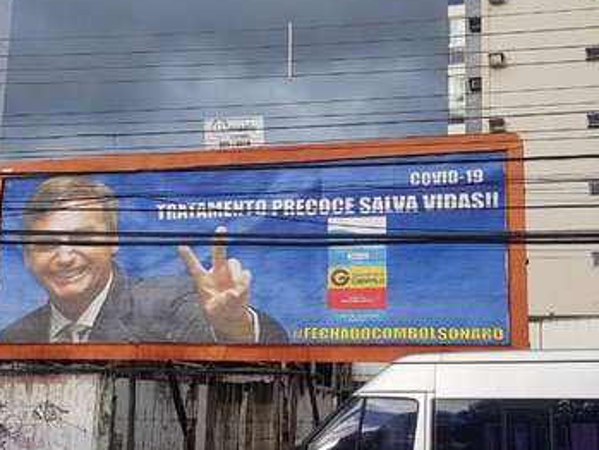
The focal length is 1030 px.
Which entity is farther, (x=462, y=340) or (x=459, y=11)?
(x=459, y=11)

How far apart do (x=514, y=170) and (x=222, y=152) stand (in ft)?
17.2

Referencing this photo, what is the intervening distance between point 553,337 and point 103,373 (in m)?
13.6

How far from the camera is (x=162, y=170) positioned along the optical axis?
18.9 meters

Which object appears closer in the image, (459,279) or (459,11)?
(459,279)

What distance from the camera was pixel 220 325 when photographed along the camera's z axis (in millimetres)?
17816

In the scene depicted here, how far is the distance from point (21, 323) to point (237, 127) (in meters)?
6.38

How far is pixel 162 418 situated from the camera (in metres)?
17.9

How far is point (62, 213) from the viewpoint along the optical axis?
19404mm

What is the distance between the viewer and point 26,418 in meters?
17.5

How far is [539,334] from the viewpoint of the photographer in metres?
26.8

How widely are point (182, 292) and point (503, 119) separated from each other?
23.2 m

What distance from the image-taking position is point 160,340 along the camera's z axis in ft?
59.2

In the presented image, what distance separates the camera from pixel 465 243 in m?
16.3

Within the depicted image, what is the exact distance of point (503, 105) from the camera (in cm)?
3989

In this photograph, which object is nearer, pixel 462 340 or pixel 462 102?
pixel 462 340

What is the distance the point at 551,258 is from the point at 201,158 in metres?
23.2

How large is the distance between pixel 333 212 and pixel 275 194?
114 cm

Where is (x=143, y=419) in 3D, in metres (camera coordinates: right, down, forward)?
(-2.64, 3.30, 17.54)

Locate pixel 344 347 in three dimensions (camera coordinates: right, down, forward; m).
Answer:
(0.75, 2.04, 17.07)

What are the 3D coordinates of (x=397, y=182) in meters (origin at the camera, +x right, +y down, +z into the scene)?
(1.67, -0.72, 17.45)
